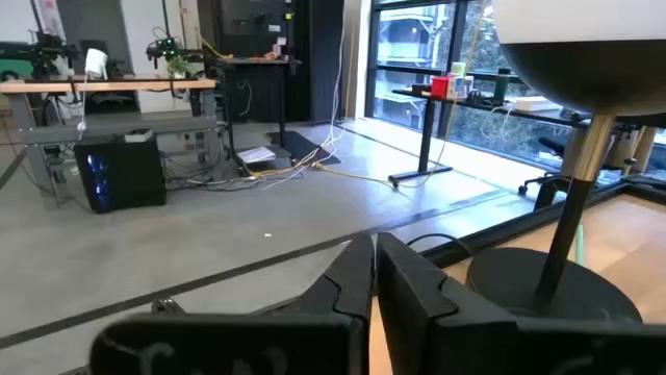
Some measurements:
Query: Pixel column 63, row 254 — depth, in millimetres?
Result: 1828 millimetres
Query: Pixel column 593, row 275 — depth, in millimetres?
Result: 369 millimetres
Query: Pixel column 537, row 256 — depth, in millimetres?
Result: 400 millimetres
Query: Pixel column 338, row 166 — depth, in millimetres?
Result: 3239 millimetres
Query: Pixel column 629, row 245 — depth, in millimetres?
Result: 480 millimetres
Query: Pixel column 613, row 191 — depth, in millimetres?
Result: 636 millimetres
